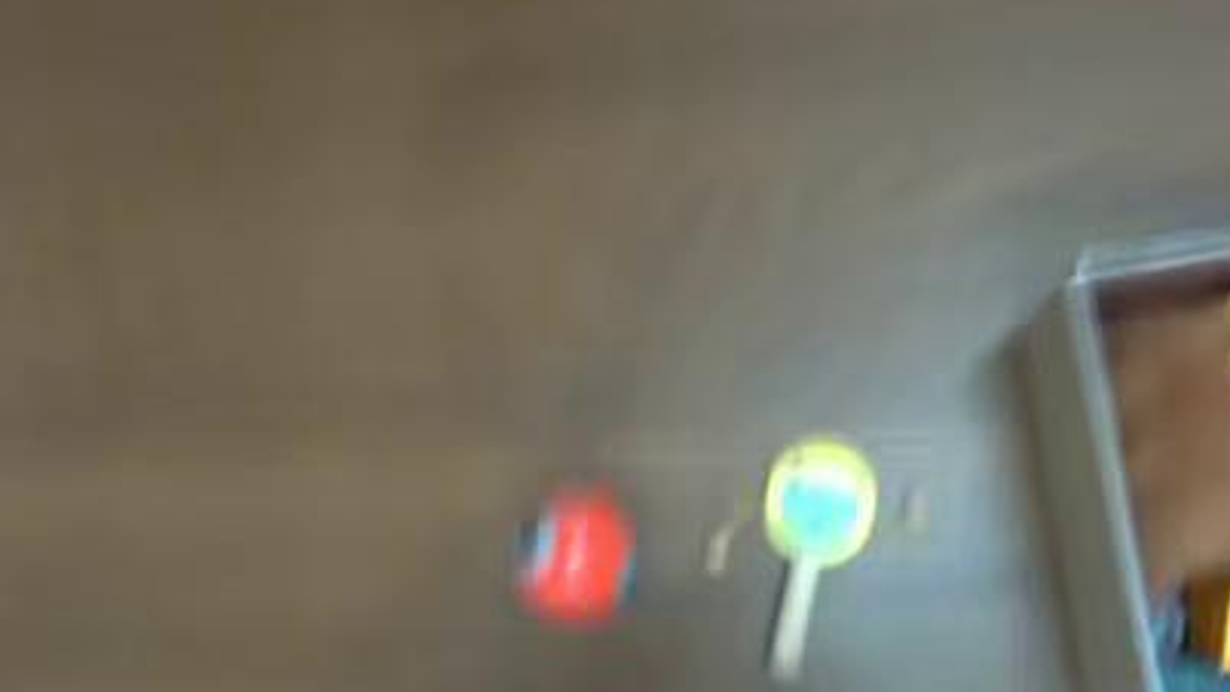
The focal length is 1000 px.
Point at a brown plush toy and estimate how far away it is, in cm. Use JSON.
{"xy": [1210, 454], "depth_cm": 36.7}
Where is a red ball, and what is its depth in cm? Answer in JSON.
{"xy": [579, 558], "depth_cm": 44.8}
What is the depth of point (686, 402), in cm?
47.6
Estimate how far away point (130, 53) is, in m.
0.534
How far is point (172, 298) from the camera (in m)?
0.518
